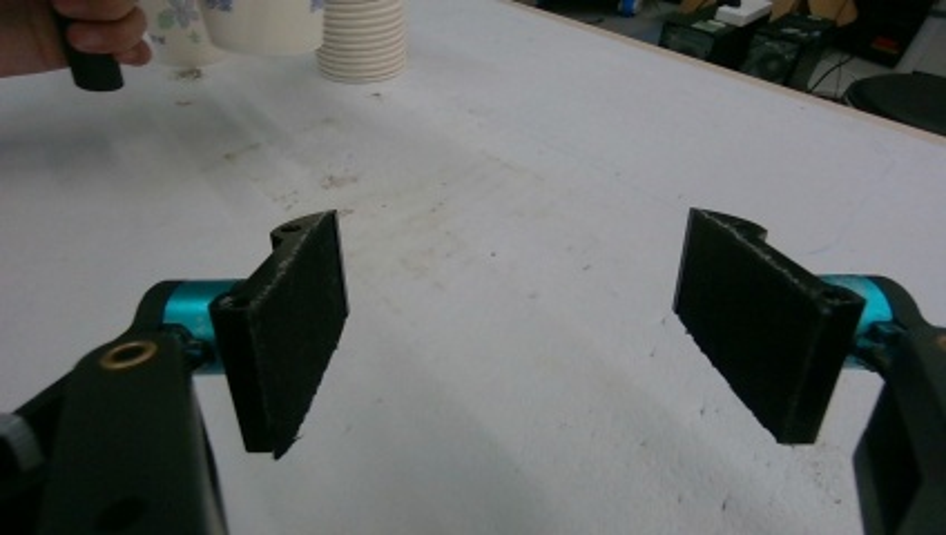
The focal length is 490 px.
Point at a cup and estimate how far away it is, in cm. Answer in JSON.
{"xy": [255, 27], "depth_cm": 21.3}
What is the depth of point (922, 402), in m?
0.06
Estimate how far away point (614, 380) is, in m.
0.18
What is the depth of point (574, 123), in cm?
33.4
